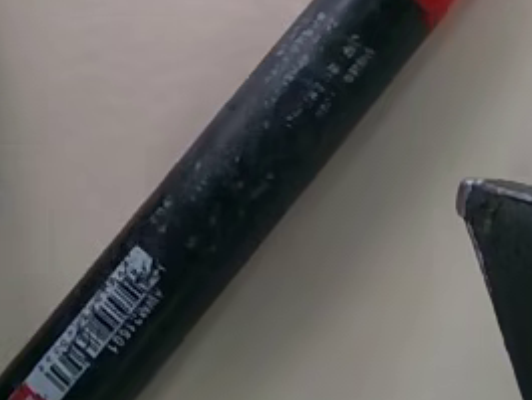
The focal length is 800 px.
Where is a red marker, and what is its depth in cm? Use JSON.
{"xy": [263, 143], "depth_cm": 11.9}
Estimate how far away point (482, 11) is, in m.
0.13
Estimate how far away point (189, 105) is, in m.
0.13
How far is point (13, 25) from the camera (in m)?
0.14
